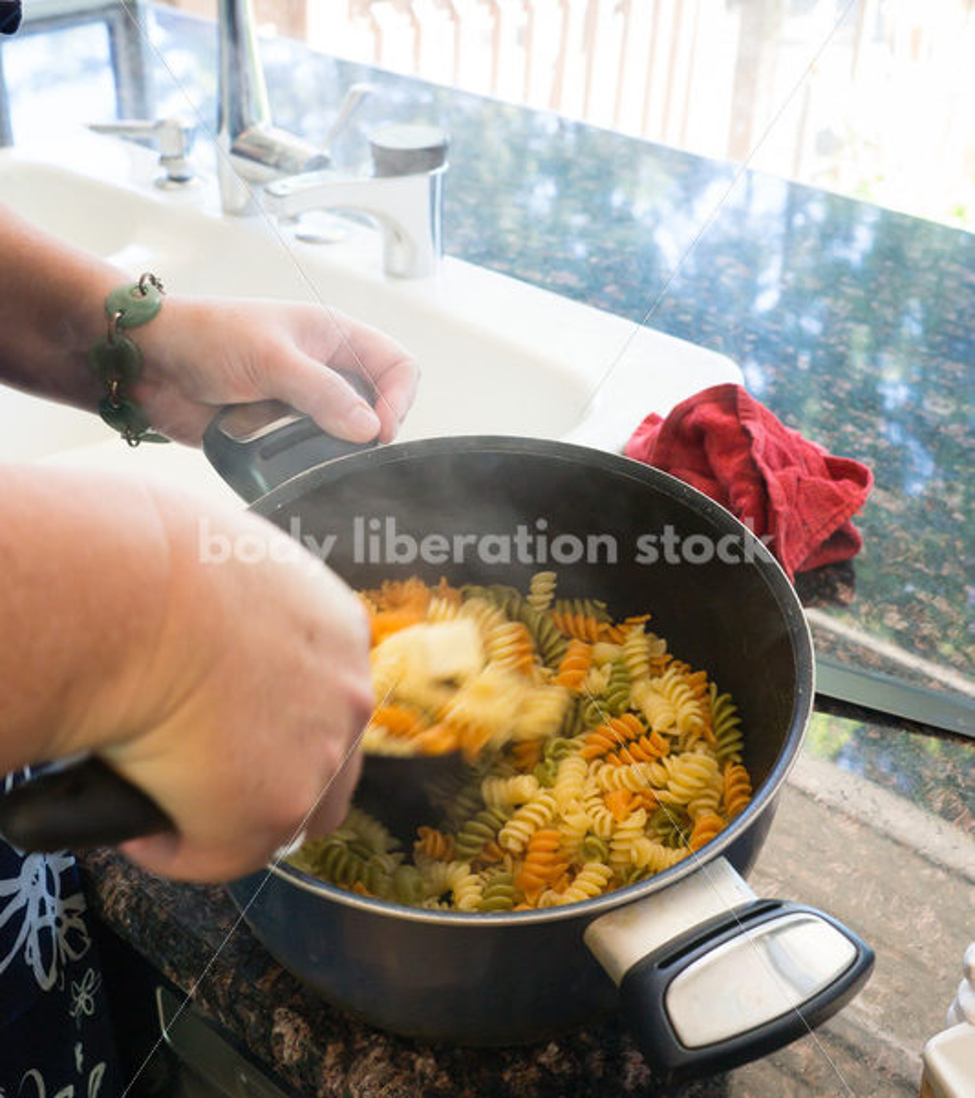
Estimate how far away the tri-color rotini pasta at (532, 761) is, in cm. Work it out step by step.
Opposite edges: (292, 863), (738, 721)
Actual span ≈ 29.0 cm
Span in the image = √((738 − 292)² + (863 − 721)²) = 468 px
Focal length ≈ 1120 px
Distance from the camera = focal length × actual span / span in the image = 1120 × 29.0 / 468 = 69.4 cm
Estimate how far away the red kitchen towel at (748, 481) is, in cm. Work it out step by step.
Opposite edges: (653, 413), (851, 561)
Actual span ≈ 20.8 cm
Span in the image = √((851 − 653)² + (561 − 413)²) = 247 px
Distance from the camera = focal length × actual span / span in the image = 1120 × 20.8 / 247 = 94.3 cm
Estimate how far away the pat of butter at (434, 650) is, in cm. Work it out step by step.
Opposite edges: (372, 662), (482, 647)
Actual span ≈ 6.2 cm
Span in the image = √((482 − 372)² + (662 − 647)²) = 111 px
Distance from the camera = focal length × actual span / span in the image = 1120 × 6.2 / 111 = 62.6 cm
